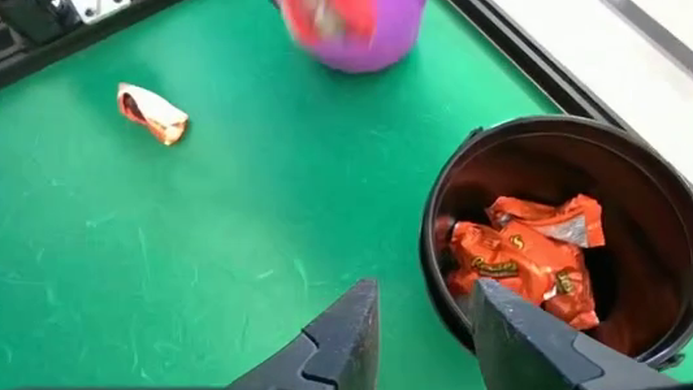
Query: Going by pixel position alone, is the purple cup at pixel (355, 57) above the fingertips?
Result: yes
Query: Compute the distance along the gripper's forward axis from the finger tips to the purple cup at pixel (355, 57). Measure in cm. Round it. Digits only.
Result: 30
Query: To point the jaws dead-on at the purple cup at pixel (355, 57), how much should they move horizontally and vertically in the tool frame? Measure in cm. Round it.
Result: 5 left and 7 up
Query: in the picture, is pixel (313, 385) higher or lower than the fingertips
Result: lower
